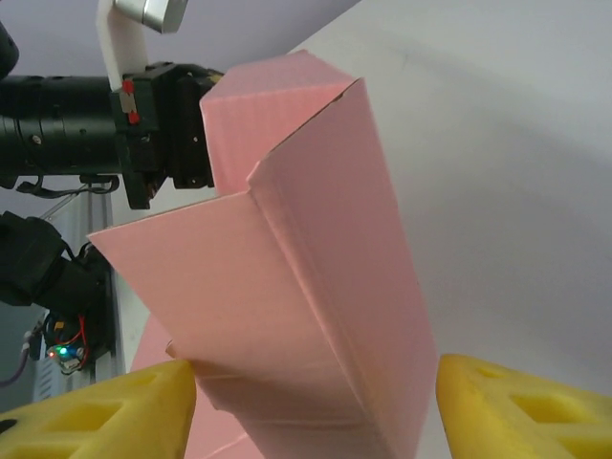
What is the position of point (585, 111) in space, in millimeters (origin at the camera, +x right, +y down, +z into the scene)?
(251, -107, 334)

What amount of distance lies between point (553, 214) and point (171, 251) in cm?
31.4

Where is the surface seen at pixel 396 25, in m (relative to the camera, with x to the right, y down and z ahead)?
(0.130, -0.300, 0.545)

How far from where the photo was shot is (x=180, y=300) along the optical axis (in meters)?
0.081

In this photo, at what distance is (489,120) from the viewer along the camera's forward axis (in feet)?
1.232

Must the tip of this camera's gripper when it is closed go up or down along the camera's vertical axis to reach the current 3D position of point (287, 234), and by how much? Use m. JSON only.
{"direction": "up", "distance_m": 0.035}

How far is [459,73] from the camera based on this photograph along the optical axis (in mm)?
431

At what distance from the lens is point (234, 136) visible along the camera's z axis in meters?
0.098

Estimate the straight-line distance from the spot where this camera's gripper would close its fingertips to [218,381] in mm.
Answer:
24

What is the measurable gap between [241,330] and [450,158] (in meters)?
0.340

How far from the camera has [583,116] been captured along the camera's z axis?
0.332 m

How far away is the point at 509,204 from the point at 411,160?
11.0 cm

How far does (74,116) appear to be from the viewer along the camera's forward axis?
199 millimetres

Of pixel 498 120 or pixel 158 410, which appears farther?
pixel 498 120

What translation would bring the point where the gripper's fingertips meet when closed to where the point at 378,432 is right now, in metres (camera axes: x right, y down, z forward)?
(0.017, 0.016, 0.001)

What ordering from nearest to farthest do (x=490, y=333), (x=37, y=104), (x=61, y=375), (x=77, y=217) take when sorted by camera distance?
(x=37, y=104) → (x=490, y=333) → (x=61, y=375) → (x=77, y=217)

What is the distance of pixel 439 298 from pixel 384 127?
0.222 m

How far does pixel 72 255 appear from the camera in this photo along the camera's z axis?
0.471 meters

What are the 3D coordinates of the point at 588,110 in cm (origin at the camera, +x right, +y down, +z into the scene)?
(25.3, -10.7, 33.3)

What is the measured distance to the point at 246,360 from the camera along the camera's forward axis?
88 mm

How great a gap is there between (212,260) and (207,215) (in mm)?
10

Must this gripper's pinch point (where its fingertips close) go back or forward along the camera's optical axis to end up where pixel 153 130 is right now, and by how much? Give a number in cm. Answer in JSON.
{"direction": "forward", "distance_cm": 8.8}

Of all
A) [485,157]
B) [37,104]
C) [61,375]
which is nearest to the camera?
[37,104]

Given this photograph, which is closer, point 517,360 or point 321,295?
point 321,295

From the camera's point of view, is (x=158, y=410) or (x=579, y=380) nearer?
(x=158, y=410)

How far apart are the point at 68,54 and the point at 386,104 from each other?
1.504ft

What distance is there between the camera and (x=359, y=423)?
9.3 cm
